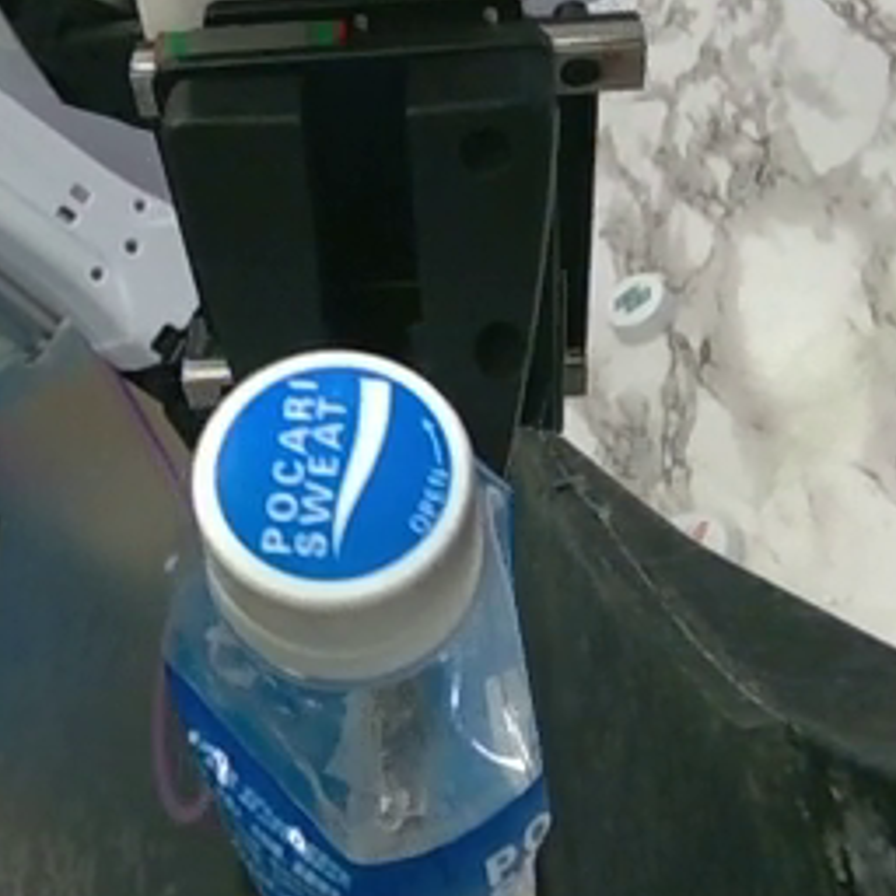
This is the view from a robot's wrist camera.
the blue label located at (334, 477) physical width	0.024 metres.
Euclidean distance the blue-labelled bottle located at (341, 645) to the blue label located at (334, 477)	0.018 metres.
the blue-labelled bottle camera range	0.143 metres.
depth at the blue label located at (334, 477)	0.141 metres.
